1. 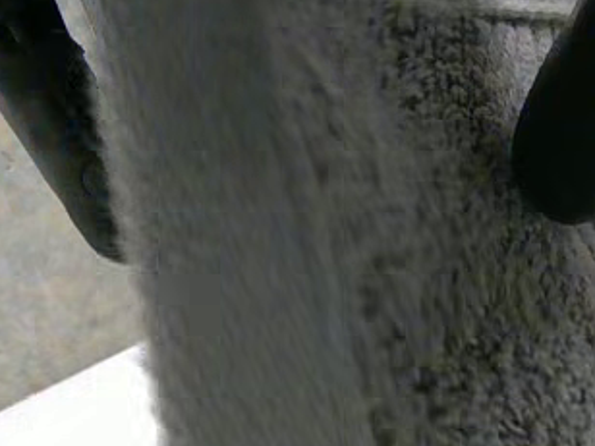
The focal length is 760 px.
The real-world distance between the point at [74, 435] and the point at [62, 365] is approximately 9.7 centimetres.
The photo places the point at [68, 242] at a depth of 58.5 centimetres.
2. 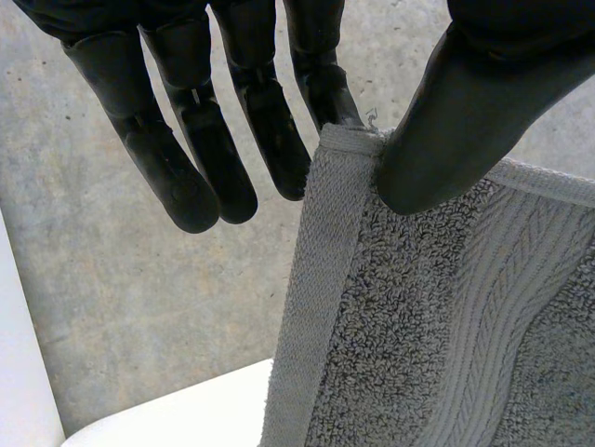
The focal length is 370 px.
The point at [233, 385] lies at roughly 55.7 centimetres from the camera.
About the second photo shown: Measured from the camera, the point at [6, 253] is 53.3 centimetres away.
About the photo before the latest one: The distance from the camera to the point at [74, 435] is 50.8 centimetres.
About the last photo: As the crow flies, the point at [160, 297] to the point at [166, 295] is 1.1 centimetres.
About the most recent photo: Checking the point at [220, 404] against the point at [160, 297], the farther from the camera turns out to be the point at [160, 297].
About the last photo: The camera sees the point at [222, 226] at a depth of 61.7 centimetres.
